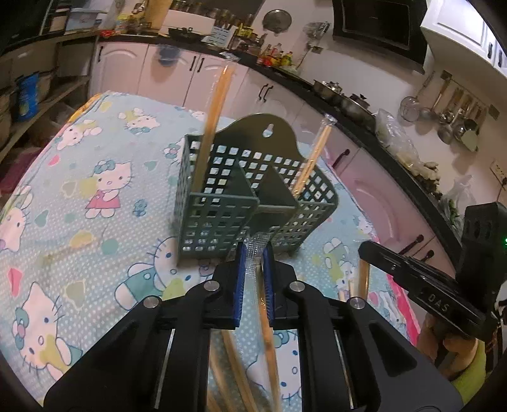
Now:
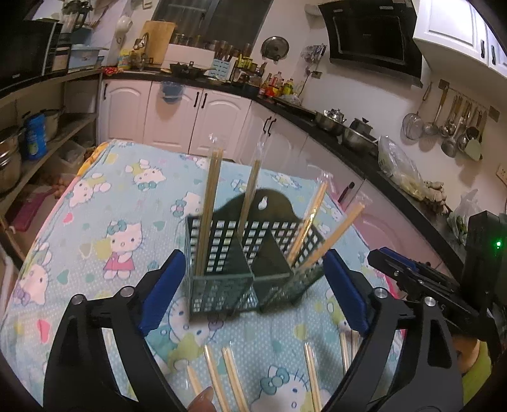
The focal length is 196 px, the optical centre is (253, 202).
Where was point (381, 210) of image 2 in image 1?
[376, 178]
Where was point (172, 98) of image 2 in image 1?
[168, 60]
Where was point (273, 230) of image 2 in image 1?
[275, 165]
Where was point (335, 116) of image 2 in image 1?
[333, 88]
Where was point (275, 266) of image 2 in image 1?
[279, 199]
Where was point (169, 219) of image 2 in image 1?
[161, 160]
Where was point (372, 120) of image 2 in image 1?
[370, 97]
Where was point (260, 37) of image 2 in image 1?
[263, 9]
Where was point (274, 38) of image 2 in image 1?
[277, 11]
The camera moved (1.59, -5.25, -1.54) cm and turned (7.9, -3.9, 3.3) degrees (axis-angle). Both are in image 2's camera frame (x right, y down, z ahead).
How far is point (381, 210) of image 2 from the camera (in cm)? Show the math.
Match in image 1: (376, 178)
Lens distortion: too large to triangulate
Depth by eye ~ 53.1 cm
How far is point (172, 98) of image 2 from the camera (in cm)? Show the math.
Match in image 1: (168, 60)
Lens distortion: too large to triangulate
Depth by eye ~ 119.4 cm
